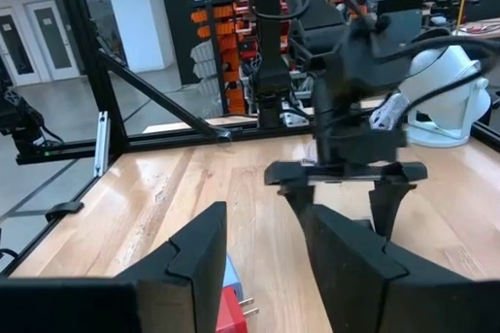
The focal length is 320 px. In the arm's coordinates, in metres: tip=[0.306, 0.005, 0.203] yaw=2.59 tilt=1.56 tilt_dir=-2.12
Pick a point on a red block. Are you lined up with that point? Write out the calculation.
Red block: pixel (232, 308)
Where the gripper would land if lowered straight down: below the picture
Offset right in the picture ~ -0.038 m
Offset up in the picture ~ 0.122 m
Picture right, in the arm's axes = (cos(yaw), sin(yaw)) = (cos(2.59), sin(2.59)) = (-0.852, 0.524)
Picture up, in the arm's axes = (-sin(yaw), cos(yaw)) = (-0.524, -0.852)
Move = offset right * picture right + offset up * picture up = -0.038 * (-0.852, 0.524) + 0.122 * (-0.524, -0.852) = (-0.032, -0.124) m
Target = tip + move = (0.306, 0.005) + (-0.032, -0.124) = (0.274, -0.119) m
Distance to move = sqrt((-0.032)**2 + (-0.124)**2) = 0.128 m
Lined up (within 0.02 m)? 0.128 >= 0.02, so no
